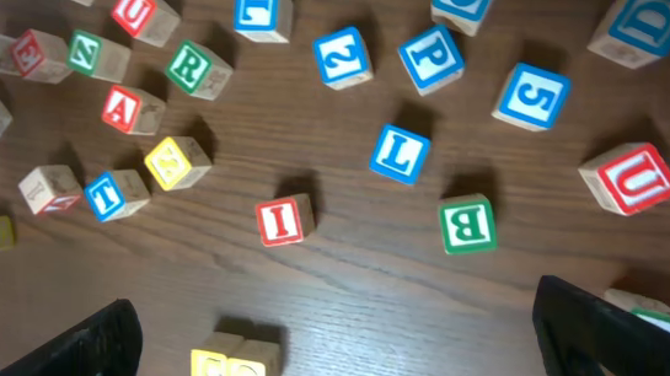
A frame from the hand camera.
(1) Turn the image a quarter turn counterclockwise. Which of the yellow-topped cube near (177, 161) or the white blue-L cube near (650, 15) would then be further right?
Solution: the yellow-topped cube
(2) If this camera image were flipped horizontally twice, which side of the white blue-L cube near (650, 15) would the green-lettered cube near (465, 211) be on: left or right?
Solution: left
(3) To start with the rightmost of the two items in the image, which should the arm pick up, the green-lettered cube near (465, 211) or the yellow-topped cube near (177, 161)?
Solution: the green-lettered cube
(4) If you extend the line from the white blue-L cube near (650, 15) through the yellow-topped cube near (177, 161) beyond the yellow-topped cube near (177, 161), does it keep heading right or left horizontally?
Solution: left
